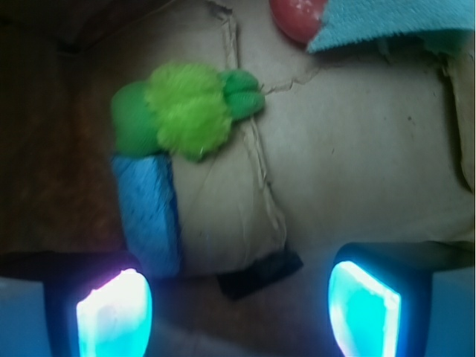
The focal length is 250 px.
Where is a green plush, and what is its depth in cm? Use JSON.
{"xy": [186, 111], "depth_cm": 11.6}
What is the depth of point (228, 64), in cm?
14.4
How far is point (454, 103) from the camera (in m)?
0.127
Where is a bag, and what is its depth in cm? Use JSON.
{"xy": [357, 171], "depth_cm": 14.2}
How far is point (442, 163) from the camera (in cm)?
13.0
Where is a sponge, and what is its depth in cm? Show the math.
Position in the image: (147, 215)
Opposite edges: (140, 159), (159, 277)
Size in the image = √((159 − 140)² + (277 − 159)²) = 120 px
True size ≈ 7.3 cm
Distance from the camera = focal length × true size ÷ size in the image = 250 × 7.3 ÷ 120 = 15.2 cm
